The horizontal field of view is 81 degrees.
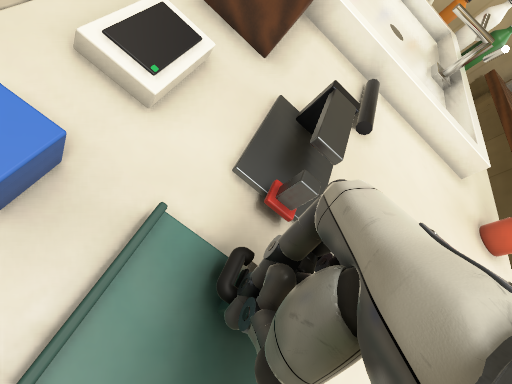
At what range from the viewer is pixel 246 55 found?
36.1 centimetres

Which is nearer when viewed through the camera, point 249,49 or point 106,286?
point 106,286

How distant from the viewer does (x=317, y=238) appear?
0.481 ft

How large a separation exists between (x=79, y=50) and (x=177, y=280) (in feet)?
0.621

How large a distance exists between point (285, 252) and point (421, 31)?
1.161m

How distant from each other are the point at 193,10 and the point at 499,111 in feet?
5.863

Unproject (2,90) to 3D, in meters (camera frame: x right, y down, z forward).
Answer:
(-0.132, -0.053, 0.156)

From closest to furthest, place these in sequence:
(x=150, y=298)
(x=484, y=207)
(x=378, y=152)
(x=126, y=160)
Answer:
(x=150, y=298) < (x=126, y=160) < (x=378, y=152) < (x=484, y=207)

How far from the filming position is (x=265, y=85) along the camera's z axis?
358mm

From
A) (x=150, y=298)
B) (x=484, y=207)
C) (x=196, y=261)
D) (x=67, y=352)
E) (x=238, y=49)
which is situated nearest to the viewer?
(x=67, y=352)

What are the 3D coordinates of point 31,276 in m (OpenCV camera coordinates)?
(-0.119, 0.045, 0.159)

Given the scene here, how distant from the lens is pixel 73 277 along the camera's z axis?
0.170 metres

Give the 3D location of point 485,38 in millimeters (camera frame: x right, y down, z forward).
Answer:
(572, -382, 745)

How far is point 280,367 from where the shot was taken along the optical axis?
0.339 ft

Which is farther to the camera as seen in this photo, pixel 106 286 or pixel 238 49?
pixel 238 49

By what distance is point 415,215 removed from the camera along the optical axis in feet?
1.438

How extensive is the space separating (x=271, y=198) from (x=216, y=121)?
9.5 cm

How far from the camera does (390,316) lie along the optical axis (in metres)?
0.074

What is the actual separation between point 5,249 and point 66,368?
0.071 metres

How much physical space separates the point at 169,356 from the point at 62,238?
3.60 inches

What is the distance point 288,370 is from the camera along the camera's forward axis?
0.101m

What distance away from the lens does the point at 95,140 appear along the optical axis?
210 millimetres

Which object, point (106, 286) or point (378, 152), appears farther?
point (378, 152)
